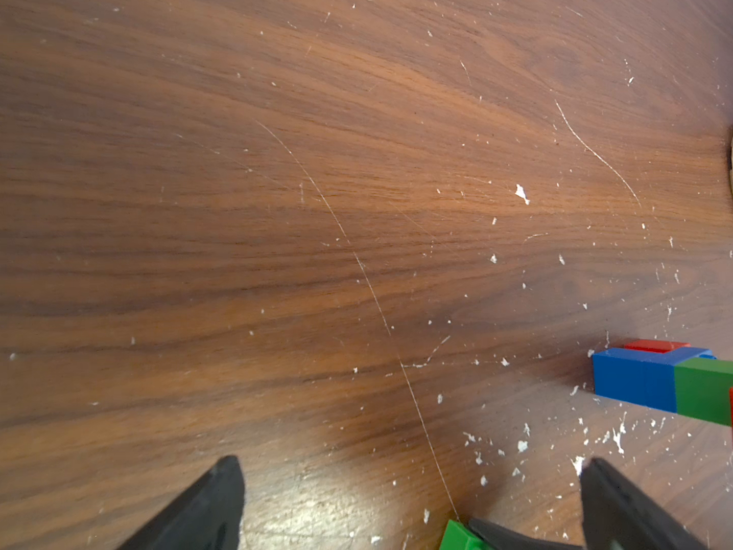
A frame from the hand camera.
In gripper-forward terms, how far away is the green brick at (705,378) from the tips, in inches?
Close to 4.0 in.
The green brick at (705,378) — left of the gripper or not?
no
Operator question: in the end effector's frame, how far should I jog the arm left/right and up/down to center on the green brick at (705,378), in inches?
Shift 7.5 in right and 2.9 in down.
